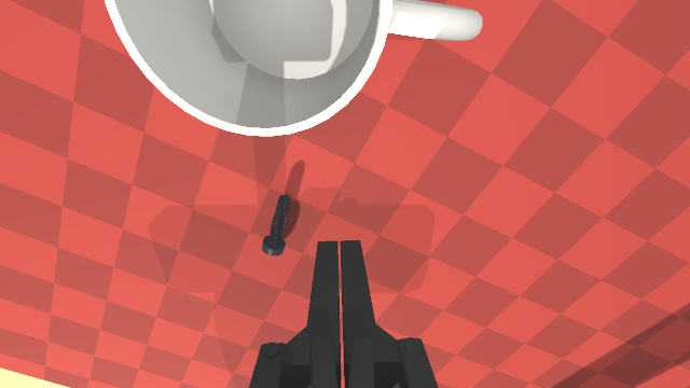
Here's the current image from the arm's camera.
the mug near <272, 53> depth (from camera):
7.2in
the mug near <272, 53> to the bolt near <275, 240> straight line:
4.5in
camera proximity point <146, 158> vs point <300, 57>:
point <300, 57>
3D distance between point <300, 57> and point <146, 158>:
4.6in
farther from viewpoint the bolt near <275, 240> vs point <494, 327>:
point <494, 327>
sensor-to-point <431, 313> distance:
11.0in
